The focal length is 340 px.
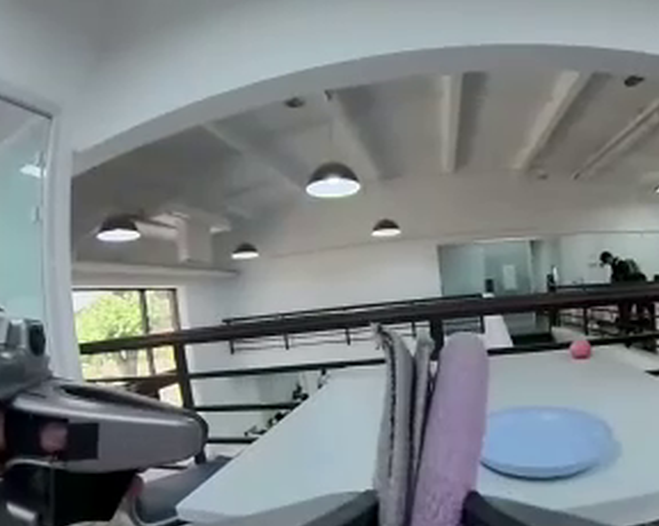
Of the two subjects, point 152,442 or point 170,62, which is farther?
point 170,62

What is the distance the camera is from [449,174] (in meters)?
6.338

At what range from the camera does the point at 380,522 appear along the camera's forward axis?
82 millimetres

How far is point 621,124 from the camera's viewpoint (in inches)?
152.88

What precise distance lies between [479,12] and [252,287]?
649.1 centimetres

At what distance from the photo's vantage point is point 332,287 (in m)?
6.786

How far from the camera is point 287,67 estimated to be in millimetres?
1611

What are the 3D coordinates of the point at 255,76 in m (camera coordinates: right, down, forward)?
(-0.379, -0.889, 1.660)

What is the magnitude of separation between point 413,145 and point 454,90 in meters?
1.653

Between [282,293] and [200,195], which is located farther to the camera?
[282,293]

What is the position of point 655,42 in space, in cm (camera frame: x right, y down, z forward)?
(142.1, -116.8, 109.4)

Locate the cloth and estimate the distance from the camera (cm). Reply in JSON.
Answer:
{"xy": [431, 504], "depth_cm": 8.0}

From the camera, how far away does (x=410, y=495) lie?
0.085 meters

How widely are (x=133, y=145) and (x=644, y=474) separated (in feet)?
8.473

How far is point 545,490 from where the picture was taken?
32.2 cm

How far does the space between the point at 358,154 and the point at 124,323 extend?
5007 millimetres

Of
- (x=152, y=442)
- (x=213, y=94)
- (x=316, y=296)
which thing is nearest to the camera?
(x=152, y=442)

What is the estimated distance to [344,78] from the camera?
1643 mm
